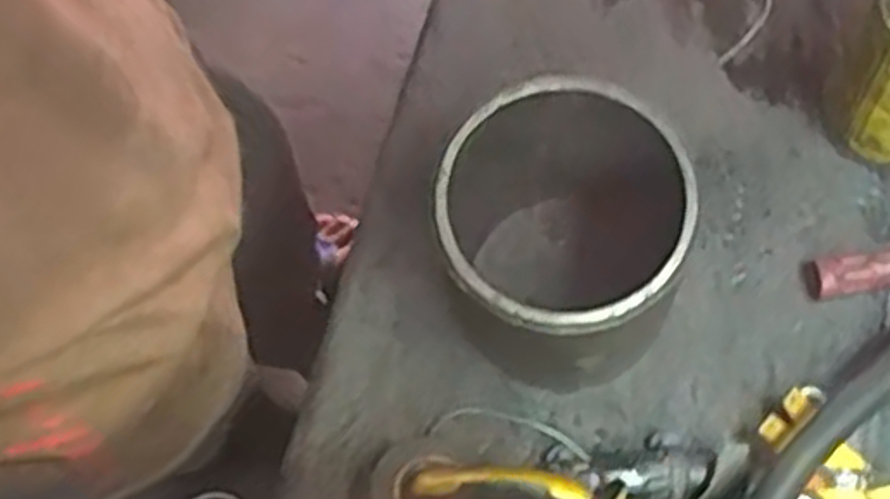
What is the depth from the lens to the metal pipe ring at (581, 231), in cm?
47.8
